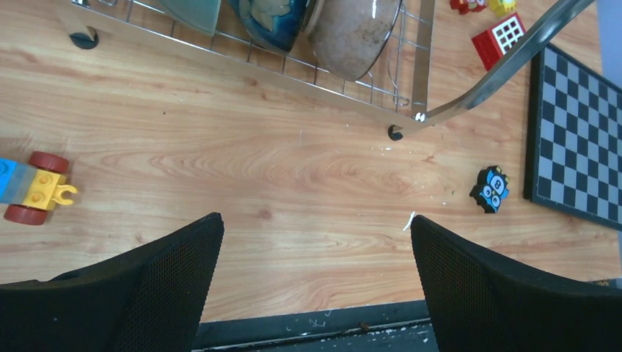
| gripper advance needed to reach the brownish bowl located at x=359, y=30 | 20 cm |
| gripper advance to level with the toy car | 8 cm |
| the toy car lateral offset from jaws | Left by 24 cm |
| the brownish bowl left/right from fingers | Right by 4 cm |
